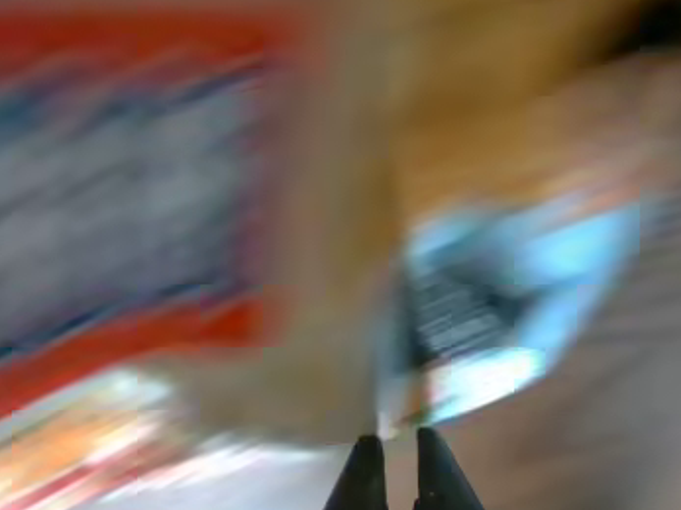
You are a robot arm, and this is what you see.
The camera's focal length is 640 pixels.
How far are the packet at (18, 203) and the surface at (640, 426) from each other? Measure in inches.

A string stretched from the packet at (18, 203) to the surface at (640, 426) would measure 7.8 inches.

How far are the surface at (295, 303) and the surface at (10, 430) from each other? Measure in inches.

A string stretched from the surface at (295, 303) to the surface at (10, 430) would measure 2.2 inches.

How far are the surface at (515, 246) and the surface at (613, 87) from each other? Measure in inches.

A string stretched from the surface at (515, 246) to the surface at (613, 87) would measure 1.5 inches.

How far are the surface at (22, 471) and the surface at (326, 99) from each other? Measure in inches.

A string stretched from the surface at (22, 471) to the surface at (326, 99) would measure 3.7 inches.

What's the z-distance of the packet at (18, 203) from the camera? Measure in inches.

From the viewpoint of this photo, the packet at (18, 203) is 3.8 inches away.

